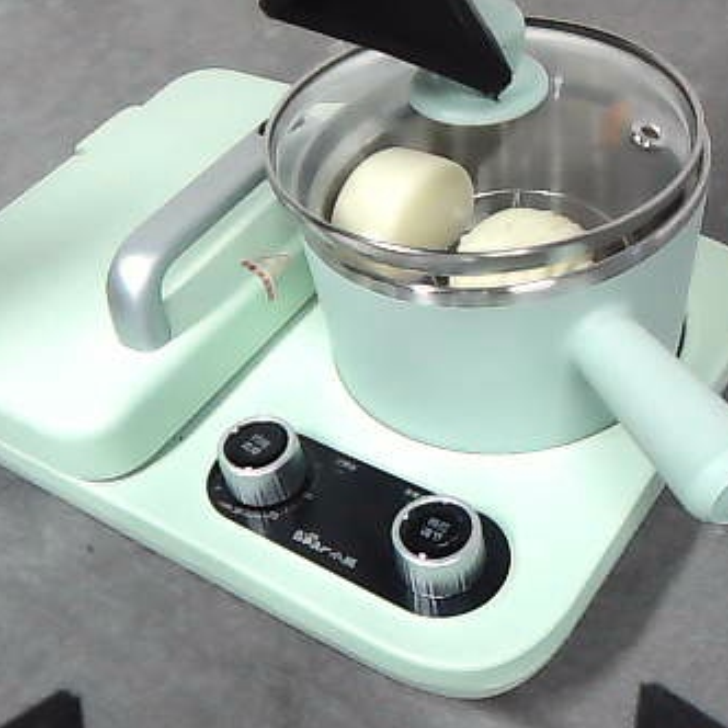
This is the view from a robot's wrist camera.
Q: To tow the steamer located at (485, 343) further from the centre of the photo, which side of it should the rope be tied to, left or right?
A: right
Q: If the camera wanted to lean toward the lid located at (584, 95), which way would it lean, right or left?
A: right
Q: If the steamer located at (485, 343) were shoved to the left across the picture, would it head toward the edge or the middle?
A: the middle
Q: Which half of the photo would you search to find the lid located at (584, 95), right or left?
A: right
